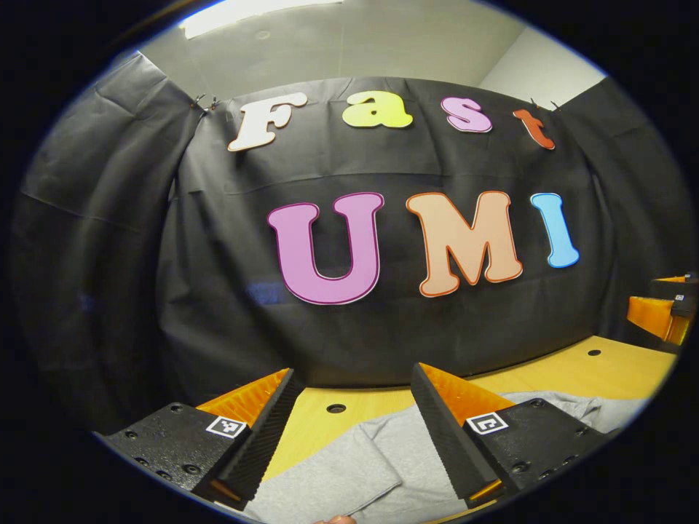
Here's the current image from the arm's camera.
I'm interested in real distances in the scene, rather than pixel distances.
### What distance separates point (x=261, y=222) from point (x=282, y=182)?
5.6 inches

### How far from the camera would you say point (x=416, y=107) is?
24.7 inches

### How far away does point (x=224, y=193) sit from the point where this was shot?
23.7 inches

